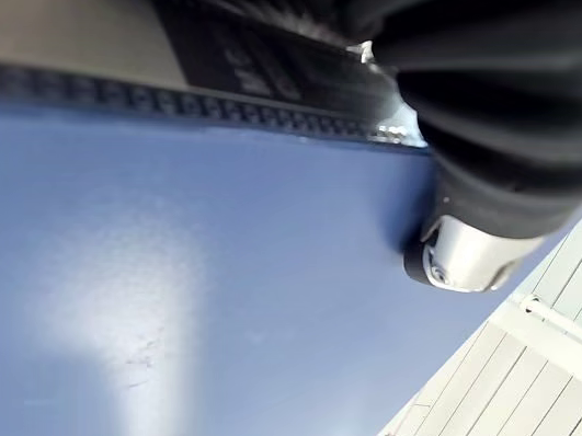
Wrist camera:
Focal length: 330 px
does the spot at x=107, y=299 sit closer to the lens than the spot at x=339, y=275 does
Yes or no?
yes
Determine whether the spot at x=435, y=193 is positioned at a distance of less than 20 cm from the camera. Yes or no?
yes
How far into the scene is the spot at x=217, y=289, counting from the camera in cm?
7.2 cm
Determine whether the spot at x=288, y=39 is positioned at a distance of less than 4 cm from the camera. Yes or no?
no
